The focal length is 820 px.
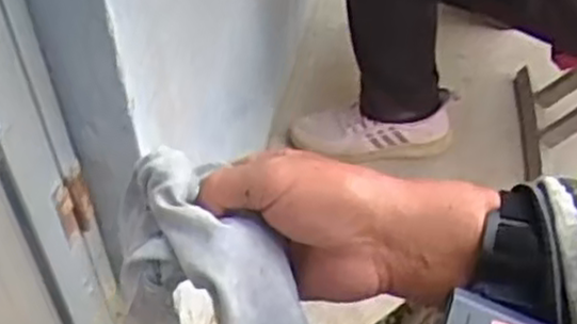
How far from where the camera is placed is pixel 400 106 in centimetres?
127.8

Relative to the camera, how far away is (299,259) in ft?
1.568

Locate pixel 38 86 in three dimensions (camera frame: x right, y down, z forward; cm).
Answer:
(-20.8, -6.3, 67.2)

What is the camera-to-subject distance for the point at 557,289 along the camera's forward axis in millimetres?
438

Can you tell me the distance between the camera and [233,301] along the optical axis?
45.3 cm

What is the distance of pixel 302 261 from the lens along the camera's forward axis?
1.565ft

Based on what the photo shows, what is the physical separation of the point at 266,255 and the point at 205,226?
3.9 cm

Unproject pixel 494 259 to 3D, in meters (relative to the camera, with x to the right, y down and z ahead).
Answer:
(0.111, 0.053, 0.452)

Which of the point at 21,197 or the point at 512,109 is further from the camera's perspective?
the point at 512,109

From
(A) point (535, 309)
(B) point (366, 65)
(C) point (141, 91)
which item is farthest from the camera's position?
(B) point (366, 65)

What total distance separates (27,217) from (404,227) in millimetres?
368

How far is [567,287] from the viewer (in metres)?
0.437

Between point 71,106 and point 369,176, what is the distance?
35.7 centimetres

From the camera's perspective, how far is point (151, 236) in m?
0.478

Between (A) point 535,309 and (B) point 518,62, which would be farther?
(B) point 518,62

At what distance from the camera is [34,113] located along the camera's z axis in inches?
26.27

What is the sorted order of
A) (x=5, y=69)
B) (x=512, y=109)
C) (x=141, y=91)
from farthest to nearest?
(x=512, y=109)
(x=141, y=91)
(x=5, y=69)

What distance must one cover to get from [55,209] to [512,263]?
1.375 ft

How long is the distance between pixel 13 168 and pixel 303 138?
71.8 cm

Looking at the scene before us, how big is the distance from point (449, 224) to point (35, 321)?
0.443 metres

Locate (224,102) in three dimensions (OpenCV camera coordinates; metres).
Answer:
(-0.086, -0.080, 1.100)

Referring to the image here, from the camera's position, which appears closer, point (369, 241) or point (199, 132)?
point (369, 241)

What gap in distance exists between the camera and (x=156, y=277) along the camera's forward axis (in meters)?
0.481
